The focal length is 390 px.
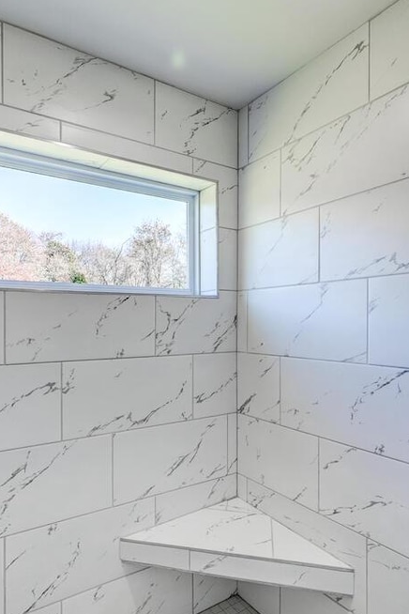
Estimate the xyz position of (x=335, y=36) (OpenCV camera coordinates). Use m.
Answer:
(0.45, -0.94, 1.51)

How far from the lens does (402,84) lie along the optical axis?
131cm

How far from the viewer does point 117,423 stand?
4.85 ft

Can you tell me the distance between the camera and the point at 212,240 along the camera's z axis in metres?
1.88

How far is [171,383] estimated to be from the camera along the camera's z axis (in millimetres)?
1640

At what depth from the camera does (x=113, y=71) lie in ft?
5.23

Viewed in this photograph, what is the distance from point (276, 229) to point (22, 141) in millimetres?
1033

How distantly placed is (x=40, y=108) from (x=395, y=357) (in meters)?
1.46

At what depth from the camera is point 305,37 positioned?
4.97 ft

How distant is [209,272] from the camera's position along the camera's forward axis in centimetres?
187

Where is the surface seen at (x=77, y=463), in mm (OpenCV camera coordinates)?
(-475, 586, 1368)

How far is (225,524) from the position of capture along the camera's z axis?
1.61 metres

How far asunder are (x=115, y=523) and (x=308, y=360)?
1.00m

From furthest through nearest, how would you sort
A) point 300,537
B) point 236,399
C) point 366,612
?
point 236,399 > point 300,537 > point 366,612

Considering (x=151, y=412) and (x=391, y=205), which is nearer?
(x=391, y=205)

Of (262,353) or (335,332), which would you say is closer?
(335,332)

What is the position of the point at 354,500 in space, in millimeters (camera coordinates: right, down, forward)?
(519, 678, 1316)

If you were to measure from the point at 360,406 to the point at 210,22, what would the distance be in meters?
1.39

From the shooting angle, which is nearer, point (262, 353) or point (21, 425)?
point (21, 425)

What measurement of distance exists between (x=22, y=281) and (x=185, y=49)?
1.05 metres

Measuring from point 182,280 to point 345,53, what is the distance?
1.05 m

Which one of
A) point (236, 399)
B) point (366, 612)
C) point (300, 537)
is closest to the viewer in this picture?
point (366, 612)

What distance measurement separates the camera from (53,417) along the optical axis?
1.33 m
